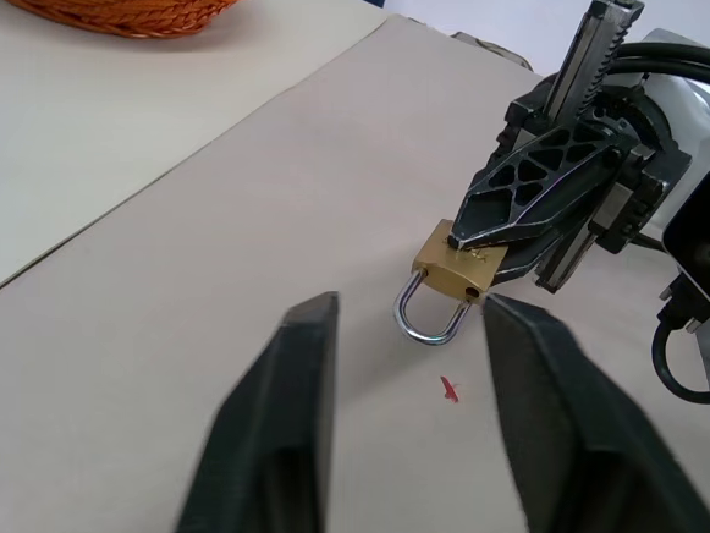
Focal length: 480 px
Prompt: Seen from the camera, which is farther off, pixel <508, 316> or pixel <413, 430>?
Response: Pixel <413, 430> sits farther back.

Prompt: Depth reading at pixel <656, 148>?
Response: 0.160m.

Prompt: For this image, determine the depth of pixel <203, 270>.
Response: It's roughly 0.257m from the lens.

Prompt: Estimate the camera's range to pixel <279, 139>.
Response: Its depth is about 0.371m.

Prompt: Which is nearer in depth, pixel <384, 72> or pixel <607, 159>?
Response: Pixel <607, 159>.

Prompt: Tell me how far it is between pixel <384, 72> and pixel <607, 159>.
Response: roughly 0.410m

